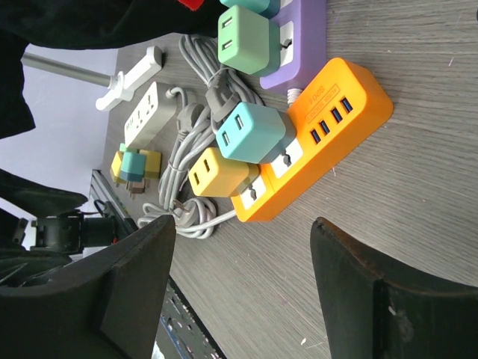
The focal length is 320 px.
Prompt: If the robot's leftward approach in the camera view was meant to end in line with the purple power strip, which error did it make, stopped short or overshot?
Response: overshot

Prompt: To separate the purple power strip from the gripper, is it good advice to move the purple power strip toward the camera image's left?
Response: no

